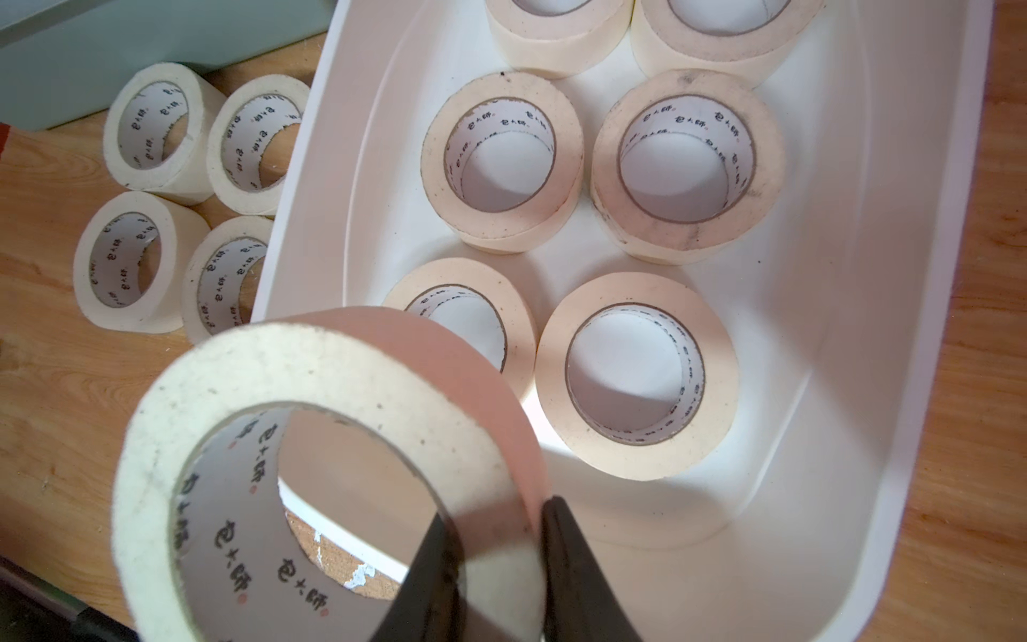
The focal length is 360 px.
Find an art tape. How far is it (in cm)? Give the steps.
Location: (654, 451)
Opposite edges: (555, 430), (719, 320)
Size in the image = √((719 - 555)² + (430 - 320)²) = 197 px
True size ≈ 10.4 cm
Depth = focal length · true size / size in the image = 360 · 10.4 / 197 = 19.0 cm
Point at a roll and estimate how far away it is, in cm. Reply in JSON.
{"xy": [137, 219], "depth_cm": 31.2}
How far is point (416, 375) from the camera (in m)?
0.073
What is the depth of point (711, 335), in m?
0.191
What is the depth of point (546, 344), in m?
0.210
